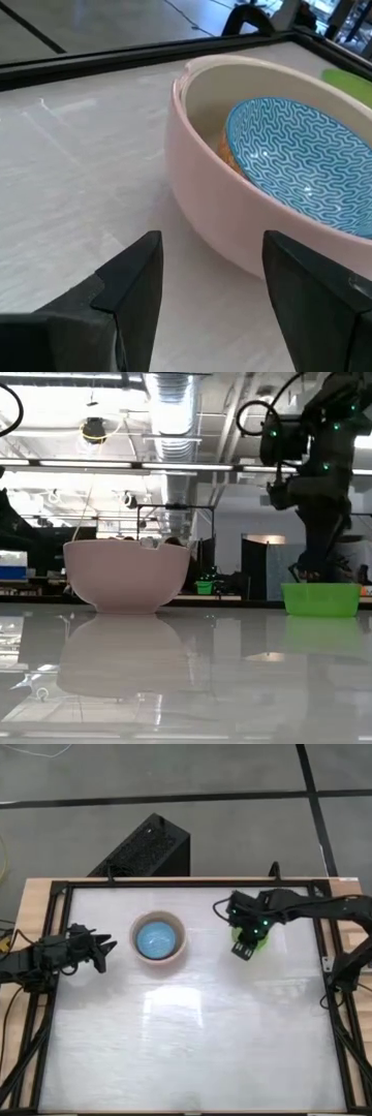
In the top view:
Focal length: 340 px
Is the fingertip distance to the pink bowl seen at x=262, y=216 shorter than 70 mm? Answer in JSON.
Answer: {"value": true}
